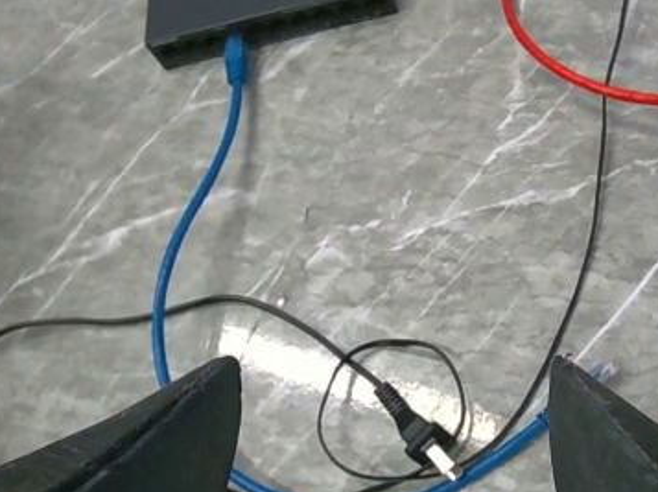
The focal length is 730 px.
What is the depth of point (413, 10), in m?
0.446
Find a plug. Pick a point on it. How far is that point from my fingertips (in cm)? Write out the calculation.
Where the fingertips would meet: at (389, 379), depth ≈ 14.9 cm
Plug: at (428, 441), depth ≈ 32.7 cm
Forward = object depth - fingertip depth = 32.7 - 14.9 = 17.8 cm
Right of the fingertips ≈ 1.1 cm
Down from the fingertips ≈ 5.0 cm
Distance = √(forward² + right² + down²) = √(17.8² + 1.1² + 5.0²) = 18.5 cm
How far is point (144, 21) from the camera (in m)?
0.495
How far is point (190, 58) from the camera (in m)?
0.466
